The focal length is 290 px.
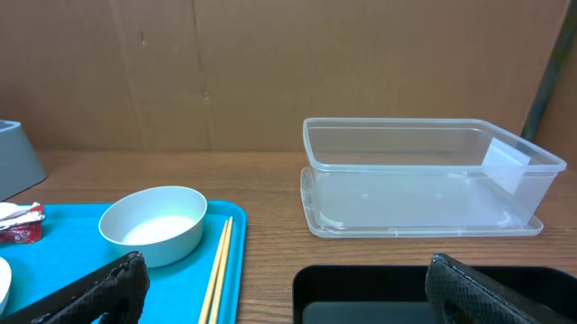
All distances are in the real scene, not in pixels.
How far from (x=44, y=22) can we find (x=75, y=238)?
419 millimetres

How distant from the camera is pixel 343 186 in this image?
355 millimetres

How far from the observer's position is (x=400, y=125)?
0.495 metres

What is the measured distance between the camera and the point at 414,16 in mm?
518

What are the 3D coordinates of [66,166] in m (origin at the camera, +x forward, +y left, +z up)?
(0.572, 0.434, -0.010)

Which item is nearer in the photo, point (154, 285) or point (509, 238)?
point (154, 285)

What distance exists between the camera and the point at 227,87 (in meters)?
0.580

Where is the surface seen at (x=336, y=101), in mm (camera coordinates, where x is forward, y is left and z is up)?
(591, -103, 120)

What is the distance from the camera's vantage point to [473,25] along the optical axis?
525 mm

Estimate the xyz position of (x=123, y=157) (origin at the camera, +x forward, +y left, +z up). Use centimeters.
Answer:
(60.7, 34.0, 0.6)

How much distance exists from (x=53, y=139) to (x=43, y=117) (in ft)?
0.170

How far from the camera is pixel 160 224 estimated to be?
0.397 metres

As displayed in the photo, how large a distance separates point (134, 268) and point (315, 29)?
1.732ft

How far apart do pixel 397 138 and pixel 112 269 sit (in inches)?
19.52

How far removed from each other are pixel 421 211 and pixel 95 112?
0.640 metres

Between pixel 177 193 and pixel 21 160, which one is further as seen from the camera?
pixel 21 160

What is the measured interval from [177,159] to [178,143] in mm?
49

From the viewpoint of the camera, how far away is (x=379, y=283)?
0.282 metres

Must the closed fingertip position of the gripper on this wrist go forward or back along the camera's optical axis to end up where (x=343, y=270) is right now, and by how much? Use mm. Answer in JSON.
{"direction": "forward", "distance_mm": 183}

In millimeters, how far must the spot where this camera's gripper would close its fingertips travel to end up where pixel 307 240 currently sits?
295

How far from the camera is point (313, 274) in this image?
0.280m

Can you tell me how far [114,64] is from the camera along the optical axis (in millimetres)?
560

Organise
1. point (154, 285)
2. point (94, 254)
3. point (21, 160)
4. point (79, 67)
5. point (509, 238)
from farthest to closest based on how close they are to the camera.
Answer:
point (79, 67) → point (21, 160) → point (509, 238) → point (94, 254) → point (154, 285)

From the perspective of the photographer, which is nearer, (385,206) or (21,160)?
(385,206)

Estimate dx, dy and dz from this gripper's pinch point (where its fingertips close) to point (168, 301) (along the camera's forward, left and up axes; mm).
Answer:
(197, 118, -107)

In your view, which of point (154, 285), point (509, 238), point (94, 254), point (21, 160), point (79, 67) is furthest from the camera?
point (79, 67)

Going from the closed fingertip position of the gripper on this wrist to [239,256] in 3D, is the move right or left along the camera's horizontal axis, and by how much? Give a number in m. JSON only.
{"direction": "left", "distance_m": 0.053}
